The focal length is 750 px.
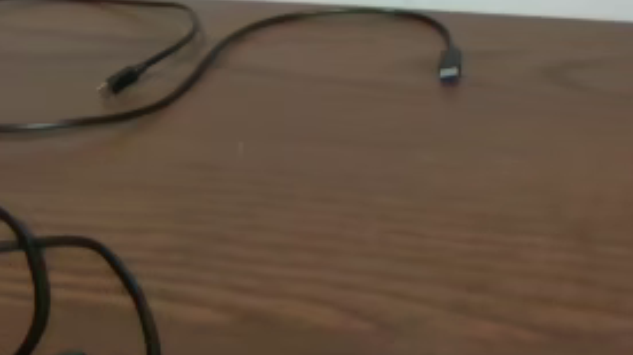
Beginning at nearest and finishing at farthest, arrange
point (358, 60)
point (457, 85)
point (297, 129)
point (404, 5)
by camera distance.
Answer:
point (297, 129) < point (457, 85) < point (358, 60) < point (404, 5)

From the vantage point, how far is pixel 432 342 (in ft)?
1.039

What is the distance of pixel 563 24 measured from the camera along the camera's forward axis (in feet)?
1.874

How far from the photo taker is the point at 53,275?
37.3cm

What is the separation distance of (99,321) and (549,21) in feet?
1.332

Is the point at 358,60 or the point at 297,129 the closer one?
the point at 297,129

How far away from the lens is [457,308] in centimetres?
33.1

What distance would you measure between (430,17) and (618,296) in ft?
1.050

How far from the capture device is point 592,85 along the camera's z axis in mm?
488

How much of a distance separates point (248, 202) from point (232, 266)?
0.165ft

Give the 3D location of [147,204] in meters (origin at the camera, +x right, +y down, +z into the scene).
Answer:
(-0.084, 0.013, 0.412)

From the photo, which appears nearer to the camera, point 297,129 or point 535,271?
point 535,271

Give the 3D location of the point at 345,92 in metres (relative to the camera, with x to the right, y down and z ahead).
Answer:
(0.020, -0.056, 0.498)

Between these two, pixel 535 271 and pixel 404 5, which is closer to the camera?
pixel 535 271

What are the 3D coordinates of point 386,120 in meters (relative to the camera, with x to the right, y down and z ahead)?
(0.045, -0.036, 0.467)

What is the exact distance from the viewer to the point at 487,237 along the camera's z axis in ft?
1.210

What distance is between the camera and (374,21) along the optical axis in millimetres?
589

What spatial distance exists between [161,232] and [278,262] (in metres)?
0.064

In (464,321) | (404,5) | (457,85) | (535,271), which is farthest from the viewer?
(404,5)

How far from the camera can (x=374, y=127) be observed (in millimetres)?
460

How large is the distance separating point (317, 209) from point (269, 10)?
26.4 cm

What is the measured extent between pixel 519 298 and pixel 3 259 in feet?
0.788

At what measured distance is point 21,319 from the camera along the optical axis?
1.151 feet
